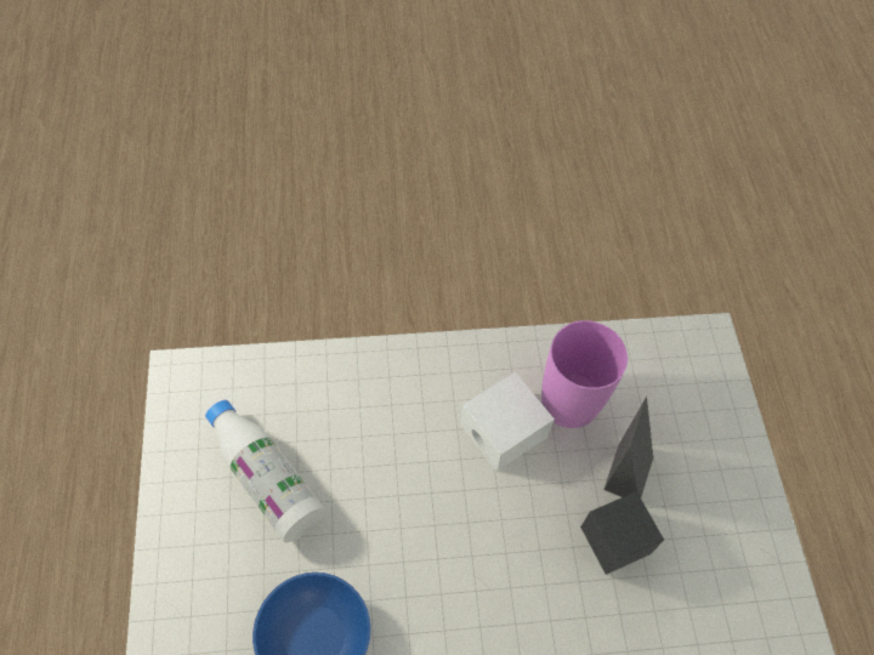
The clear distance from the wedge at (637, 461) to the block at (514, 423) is 7.6 centimeters.
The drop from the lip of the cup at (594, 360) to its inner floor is 10.7 centimeters.
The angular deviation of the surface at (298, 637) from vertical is 90 deg.
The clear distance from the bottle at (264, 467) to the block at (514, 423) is 17.8 centimeters.
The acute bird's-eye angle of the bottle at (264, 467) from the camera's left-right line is 51 deg.
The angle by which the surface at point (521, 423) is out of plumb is 90 deg.
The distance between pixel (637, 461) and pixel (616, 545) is 8.7 centimeters.
